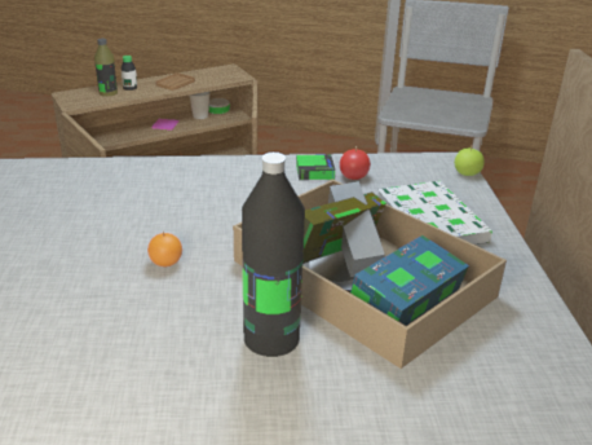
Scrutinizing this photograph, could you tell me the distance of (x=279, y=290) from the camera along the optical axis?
0.98m

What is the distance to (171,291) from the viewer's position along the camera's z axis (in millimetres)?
1173

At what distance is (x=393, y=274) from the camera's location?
1107 millimetres

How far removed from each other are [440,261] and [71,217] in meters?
0.72

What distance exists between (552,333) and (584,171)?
0.52 m

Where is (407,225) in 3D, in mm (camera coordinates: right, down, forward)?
(201, 6, 1275)

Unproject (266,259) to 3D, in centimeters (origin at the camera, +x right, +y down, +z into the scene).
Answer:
(-4.0, 5.1, 95.1)

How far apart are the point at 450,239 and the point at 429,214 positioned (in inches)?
6.31

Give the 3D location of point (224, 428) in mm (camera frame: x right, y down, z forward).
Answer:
(-96, 277, 919)

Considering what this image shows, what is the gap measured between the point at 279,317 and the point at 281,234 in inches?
5.60

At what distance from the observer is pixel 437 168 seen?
5.232 feet

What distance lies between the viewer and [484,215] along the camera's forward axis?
1.42 meters

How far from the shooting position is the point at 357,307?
1054mm

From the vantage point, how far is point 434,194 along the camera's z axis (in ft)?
4.71

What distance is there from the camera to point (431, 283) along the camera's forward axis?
1103mm

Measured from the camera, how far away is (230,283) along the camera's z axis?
1198mm
